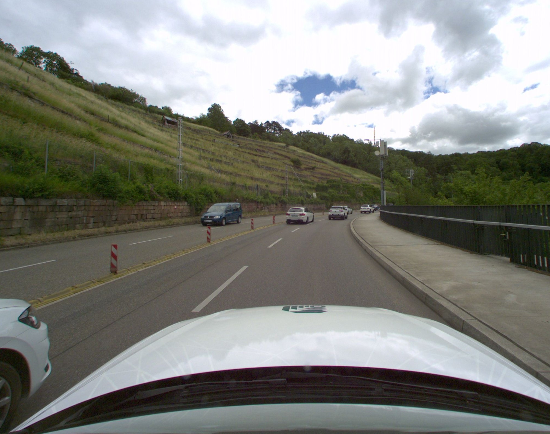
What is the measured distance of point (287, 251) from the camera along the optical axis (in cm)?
903

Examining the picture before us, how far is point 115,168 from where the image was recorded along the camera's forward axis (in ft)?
61.7

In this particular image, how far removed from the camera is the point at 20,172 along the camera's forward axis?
477 inches

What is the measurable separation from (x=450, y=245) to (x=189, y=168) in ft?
101

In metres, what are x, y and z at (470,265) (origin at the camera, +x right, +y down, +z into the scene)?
(4.34, 1.05, 5.54)

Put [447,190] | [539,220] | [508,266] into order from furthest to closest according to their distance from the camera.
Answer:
[447,190]
[508,266]
[539,220]

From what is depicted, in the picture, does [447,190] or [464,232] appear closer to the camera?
[464,232]

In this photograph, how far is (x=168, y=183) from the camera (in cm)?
2159

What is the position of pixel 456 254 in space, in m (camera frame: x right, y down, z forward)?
(4.89, 1.00, 6.73)

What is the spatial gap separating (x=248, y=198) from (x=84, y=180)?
69.5 ft

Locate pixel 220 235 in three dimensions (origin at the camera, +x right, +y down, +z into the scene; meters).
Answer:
(-2.84, 0.96, 14.52)

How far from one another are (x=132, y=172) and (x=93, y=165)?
2.78 m

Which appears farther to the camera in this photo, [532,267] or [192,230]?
[192,230]

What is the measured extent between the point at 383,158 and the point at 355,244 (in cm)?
2633

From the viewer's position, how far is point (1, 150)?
12.5 metres

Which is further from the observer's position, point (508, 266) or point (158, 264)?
point (158, 264)

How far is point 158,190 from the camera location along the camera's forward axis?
1968 cm

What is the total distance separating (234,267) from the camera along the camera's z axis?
6949mm

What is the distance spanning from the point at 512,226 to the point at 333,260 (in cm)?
423

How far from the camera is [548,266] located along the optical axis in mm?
4594

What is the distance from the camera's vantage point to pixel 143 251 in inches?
391

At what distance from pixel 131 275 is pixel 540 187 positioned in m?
13.4

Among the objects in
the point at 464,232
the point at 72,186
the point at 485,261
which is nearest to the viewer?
the point at 485,261
